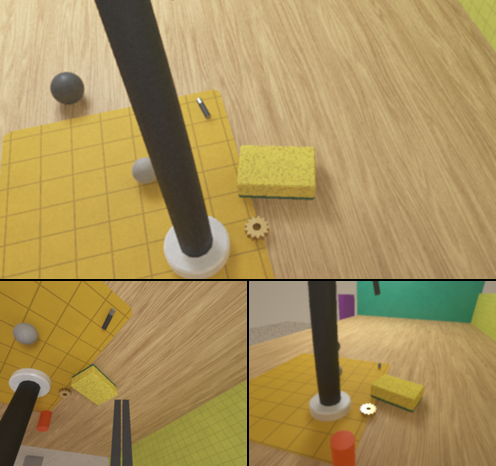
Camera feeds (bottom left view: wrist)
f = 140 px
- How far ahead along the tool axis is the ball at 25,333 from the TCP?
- 17.0 cm
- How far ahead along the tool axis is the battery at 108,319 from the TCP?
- 21.7 cm
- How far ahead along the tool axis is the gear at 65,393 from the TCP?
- 23.0 cm
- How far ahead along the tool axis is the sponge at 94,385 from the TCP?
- 21.2 cm
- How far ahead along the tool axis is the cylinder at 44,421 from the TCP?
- 20.7 cm
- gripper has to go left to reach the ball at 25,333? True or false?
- true
